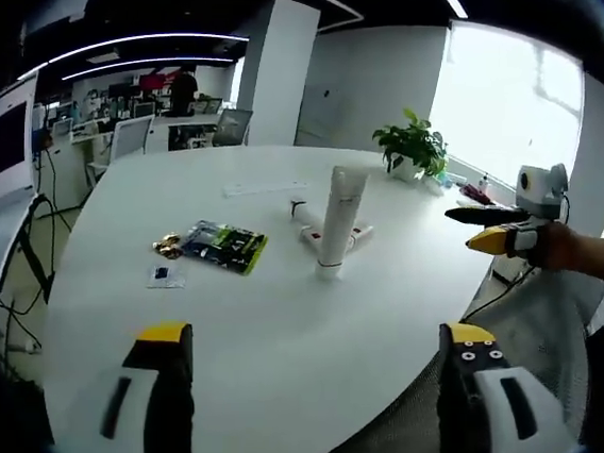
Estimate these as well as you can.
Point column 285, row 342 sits 9.9 inches from the camera.
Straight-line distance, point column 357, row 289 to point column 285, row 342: 6.2 inches.
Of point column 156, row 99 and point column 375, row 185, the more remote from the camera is point column 156, row 99.
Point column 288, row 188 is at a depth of 26.9 inches.
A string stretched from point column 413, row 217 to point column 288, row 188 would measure 15.8 inches.
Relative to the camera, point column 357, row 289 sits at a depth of 13.9 inches.
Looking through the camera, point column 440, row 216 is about 28.0 inches away.
